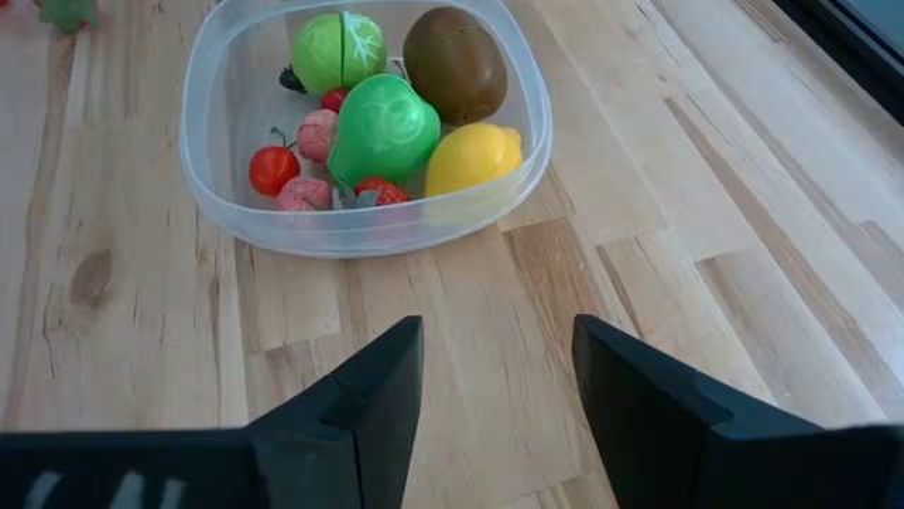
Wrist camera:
### Reading the picture upward from its lower edge, which comes last, the brown kiwi or the yellow lemon?
The brown kiwi.

### Measuring distance in pixels from the image's bottom edge, which of the brown kiwi or the yellow lemon is farther?
The brown kiwi.

